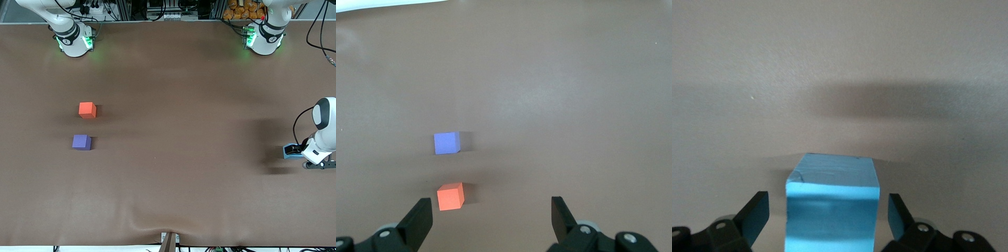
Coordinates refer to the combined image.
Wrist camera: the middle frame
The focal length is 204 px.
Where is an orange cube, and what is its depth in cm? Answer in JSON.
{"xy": [451, 196], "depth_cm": 59.2}
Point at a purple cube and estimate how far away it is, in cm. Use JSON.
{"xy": [447, 142], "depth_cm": 58.0}
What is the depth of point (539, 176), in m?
0.65
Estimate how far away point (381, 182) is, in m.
0.65
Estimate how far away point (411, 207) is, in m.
0.65
